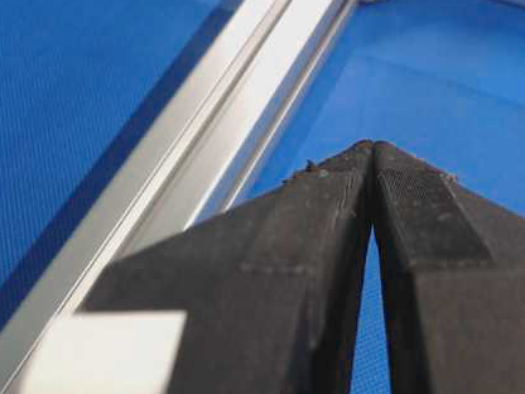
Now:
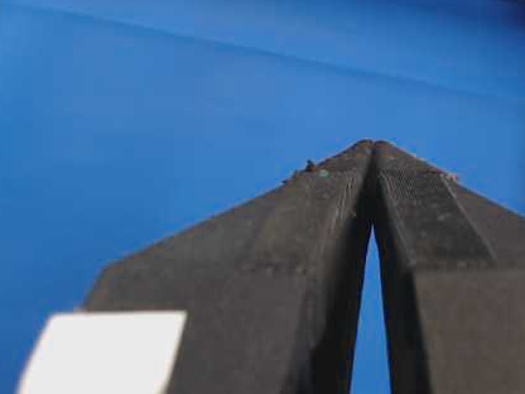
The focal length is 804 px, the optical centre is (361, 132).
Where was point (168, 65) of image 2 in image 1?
[503, 129]
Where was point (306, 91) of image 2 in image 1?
out of view
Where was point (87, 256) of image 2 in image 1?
hidden
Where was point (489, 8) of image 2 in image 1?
out of view
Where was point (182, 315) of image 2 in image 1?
on the gripper
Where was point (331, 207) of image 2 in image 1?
on the gripper
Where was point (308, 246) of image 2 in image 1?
on the gripper
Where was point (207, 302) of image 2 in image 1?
on the gripper
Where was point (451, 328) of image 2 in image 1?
on the gripper
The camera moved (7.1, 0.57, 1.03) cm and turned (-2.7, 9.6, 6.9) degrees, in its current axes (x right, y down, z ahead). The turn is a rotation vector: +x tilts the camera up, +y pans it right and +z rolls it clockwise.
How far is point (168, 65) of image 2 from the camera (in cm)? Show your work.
In image 1: (503, 129)
Lens distortion: small
Corrected for the turn = (503, 129) rotated by (2.7, -9.6, -6.9) degrees = (364, 83)
Disparity in x = 364 − 168 = 196 px
Pixels from centre = 364 − 361 = 3 px
Depth = (focal length × move right − pixels from centre × move ahead) ÷ disparity = (804 × 7.1 − 3 × 1.03) ÷ 196 = (5708.4 − 3.09) ÷ 196 = 5705.31 ÷ 196 = 29.1 cm
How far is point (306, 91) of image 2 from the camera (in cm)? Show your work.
In image 1: out of view, so can't triangulate
Depth by eye ≈ 29.1 cm
